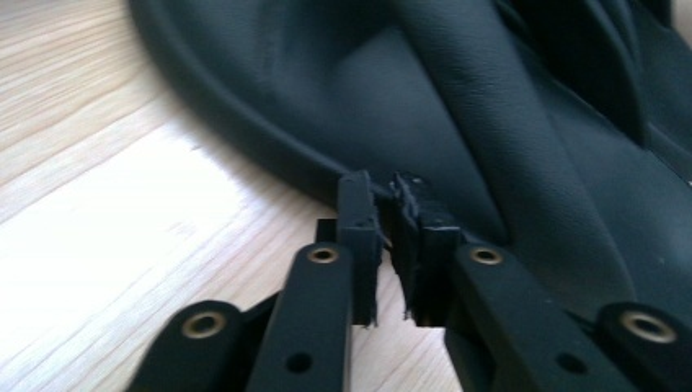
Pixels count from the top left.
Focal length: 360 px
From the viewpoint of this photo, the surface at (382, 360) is 0.121m away.
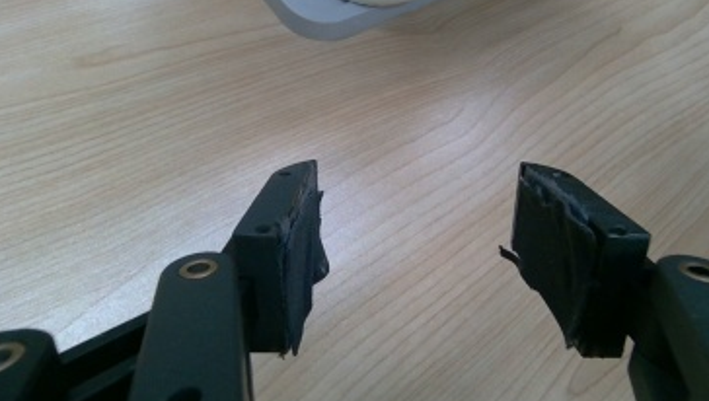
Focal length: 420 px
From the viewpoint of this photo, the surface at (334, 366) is 0.155m away.
